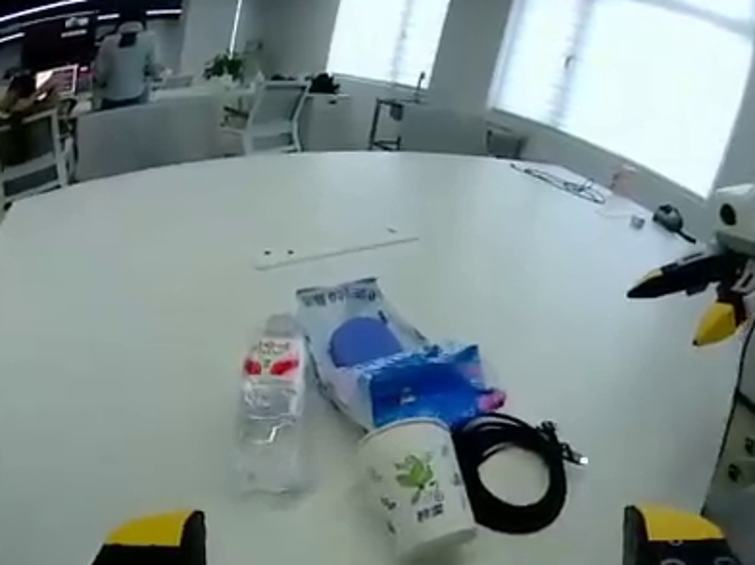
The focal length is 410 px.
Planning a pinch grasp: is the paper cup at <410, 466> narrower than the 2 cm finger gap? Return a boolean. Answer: False
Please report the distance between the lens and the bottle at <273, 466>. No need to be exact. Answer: About 26 cm.
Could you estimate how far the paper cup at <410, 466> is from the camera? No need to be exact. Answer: About 24 cm.
